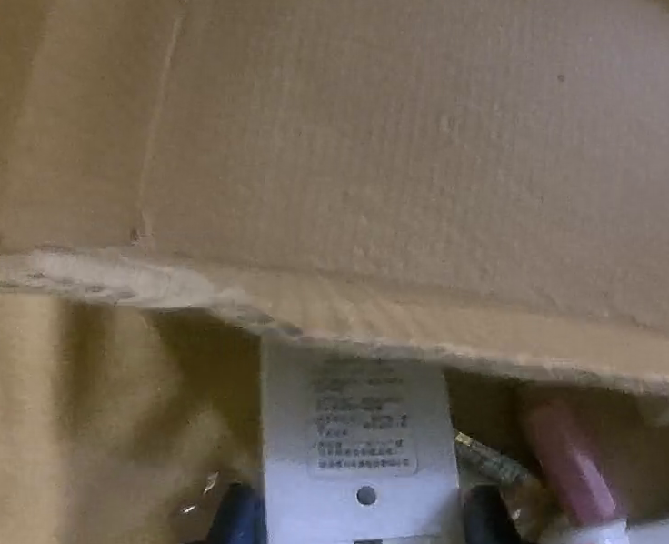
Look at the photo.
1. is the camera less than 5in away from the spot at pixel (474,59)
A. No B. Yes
A
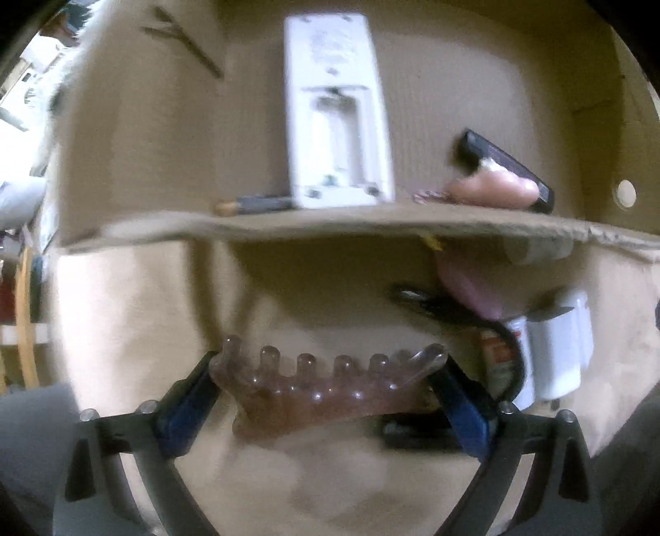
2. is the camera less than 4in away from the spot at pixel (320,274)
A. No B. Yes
A
